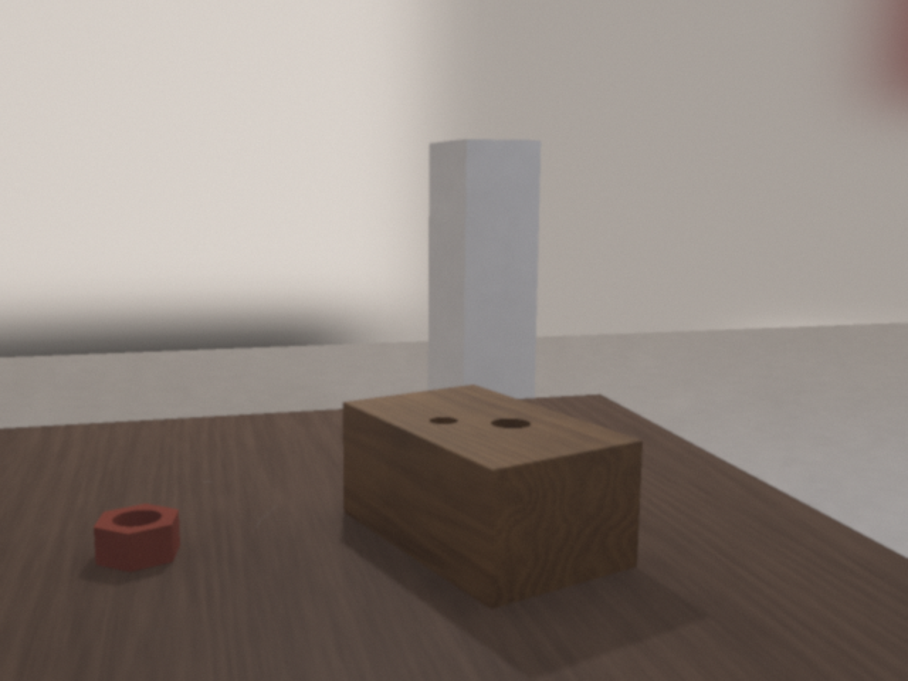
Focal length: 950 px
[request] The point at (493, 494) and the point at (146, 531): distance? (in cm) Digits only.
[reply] 15.0
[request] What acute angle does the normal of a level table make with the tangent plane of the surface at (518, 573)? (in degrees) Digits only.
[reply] 0
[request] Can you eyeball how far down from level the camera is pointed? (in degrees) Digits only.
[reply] 10
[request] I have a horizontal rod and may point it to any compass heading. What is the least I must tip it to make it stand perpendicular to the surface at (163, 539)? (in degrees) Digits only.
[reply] 0
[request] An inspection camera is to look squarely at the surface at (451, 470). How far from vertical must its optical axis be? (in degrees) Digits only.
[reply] 90
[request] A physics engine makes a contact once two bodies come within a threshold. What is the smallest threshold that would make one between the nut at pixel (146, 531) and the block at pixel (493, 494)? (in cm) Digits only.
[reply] 8.1
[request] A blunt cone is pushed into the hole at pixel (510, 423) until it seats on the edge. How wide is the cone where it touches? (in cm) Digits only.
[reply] 1.8
